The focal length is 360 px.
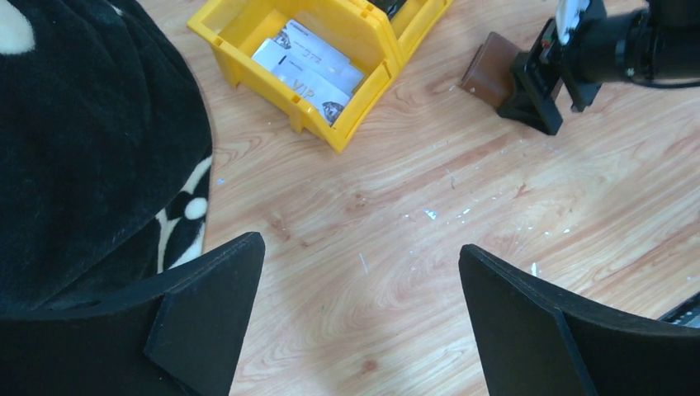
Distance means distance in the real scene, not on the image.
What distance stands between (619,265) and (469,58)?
0.306 meters

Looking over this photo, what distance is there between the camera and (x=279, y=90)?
32.1cm

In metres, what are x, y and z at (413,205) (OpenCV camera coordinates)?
(0.063, 0.005, 0.398)

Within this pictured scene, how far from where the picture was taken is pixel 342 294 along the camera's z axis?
37.1 centimetres

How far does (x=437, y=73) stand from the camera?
43.2 centimetres

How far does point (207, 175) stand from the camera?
0.363m

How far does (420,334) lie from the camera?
1.227ft

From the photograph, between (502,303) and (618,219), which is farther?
(618,219)

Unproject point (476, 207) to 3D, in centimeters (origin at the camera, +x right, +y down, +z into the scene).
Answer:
(13.8, 0.7, 40.8)

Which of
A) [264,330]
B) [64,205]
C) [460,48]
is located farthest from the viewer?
[460,48]

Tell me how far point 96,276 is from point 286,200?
0.179m

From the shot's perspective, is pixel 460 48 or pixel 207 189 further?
pixel 460 48

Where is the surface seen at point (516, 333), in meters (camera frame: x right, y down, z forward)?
(0.043, 0.035, 0.095)

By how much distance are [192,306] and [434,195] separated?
0.341m

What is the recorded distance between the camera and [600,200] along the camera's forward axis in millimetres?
429

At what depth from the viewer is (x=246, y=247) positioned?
0.125 metres

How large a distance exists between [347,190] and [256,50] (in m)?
0.192

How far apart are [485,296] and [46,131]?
0.829ft

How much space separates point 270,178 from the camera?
1.258 ft

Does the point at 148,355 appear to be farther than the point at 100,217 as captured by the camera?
No

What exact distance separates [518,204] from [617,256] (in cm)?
13.6

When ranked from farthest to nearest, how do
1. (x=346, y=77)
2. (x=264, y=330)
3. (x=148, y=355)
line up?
(x=346, y=77) → (x=264, y=330) → (x=148, y=355)

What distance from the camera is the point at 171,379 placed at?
0.084m
